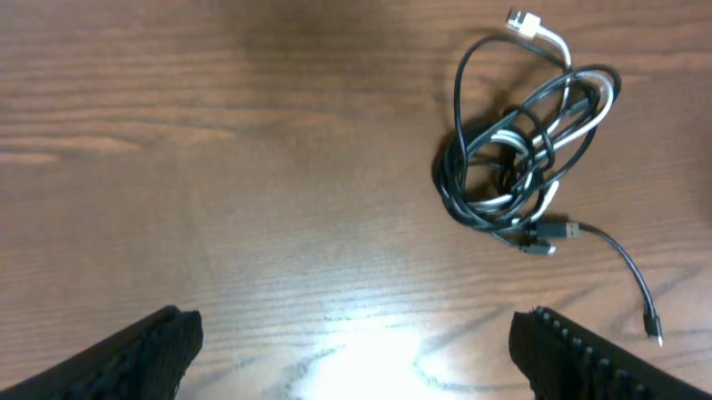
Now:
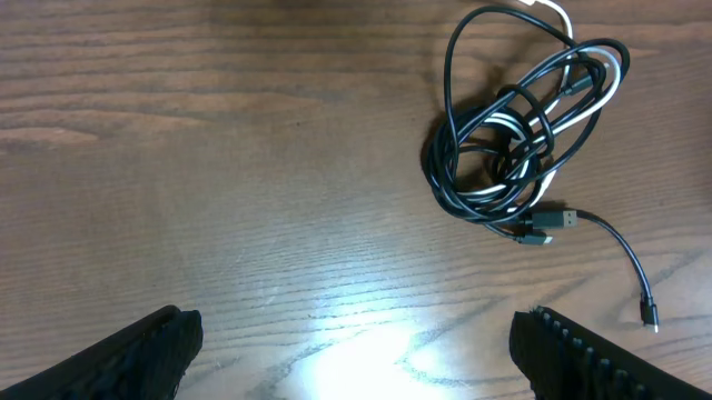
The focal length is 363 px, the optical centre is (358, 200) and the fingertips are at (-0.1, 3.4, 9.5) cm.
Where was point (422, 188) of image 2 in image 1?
[433, 199]
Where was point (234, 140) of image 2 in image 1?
[262, 152]
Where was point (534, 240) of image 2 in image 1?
[539, 249]
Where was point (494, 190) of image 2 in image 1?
[500, 200]
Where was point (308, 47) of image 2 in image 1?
[331, 69]
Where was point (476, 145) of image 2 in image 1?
[483, 159]
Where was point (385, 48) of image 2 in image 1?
[400, 71]
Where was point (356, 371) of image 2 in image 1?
[368, 374]
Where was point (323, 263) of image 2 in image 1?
[339, 267]
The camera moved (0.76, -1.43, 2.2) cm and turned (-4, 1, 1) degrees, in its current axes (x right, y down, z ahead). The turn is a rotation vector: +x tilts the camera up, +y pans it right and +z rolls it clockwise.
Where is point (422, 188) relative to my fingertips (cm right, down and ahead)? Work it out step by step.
Match in image 1: (433, 199)
Lens distortion: small
With the camera's turn undone = (433, 199) rotated by (4, -1, -1) degrees = (426, 172)
Disparity in y = 172 - 188 = -16 px
Pixels from centre = 172 - 200 = -28 px
Depth = (focal length · move down - pixels from centre · move ahead) / disparity = (363 · (-1.43) - (-28) · 2.2) / (-16) = (-519.09 - (-61.6)) / (-16) = -457.49 / (-16) = 28.6 cm
Right of the camera = (x - centre x) · depth / focal length = (422 - 358) · 28.6 / 363 = 5.0 cm
Down from the camera = (y - centre y) · depth / focal length = (188 - 200) · 28.6 / 363 = -0.9 cm
Offset = (right, down, depth) - fingertips = (5.0, -0.9, 28.6) - (-0.1, 3.4, 9.5) = (5.1, -4.3, 19.1) cm
Is that point where the fingertips would close? no
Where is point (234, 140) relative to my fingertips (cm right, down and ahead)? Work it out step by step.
Match in image 1: (262, 152)
Lens distortion: small
With the camera's turn undone = (262, 152) rotated by (4, -1, -1) degrees = (253, 127)
Disparity in x = 253 - 234 = 19 px
Pixels from centre = 253 - 358 = -105 px
Depth = (focal length · move right - pixels from centre · move ahead) / disparity = (363 · 0.76 - (-105) · 2.2) / 19 = (275.88 - (-231)) / 19 = 506.88 / 19 = 26.7 cm
Right of the camera = (x - centre x) · depth / focal length = (234 - 358) · 26.7 / 363 = -9.1 cm
Down from the camera = (y - centre y) · depth / focal length = (140 - 200) · 26.7 / 363 = -4.4 cm
Offset = (right, down, depth) - fingertips = (-9.1, -4.4, 26.7) - (-0.1, 3.4, 9.5) = (-9.0, -7.8, 17.2) cm
Is that point where the fingertips would close? no
